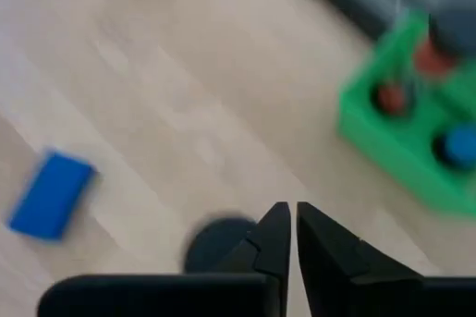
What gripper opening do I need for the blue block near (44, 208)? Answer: approx. 1.4 inches
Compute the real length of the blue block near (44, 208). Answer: approx. 2.4 inches
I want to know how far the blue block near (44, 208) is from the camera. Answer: approx. 8.7 inches
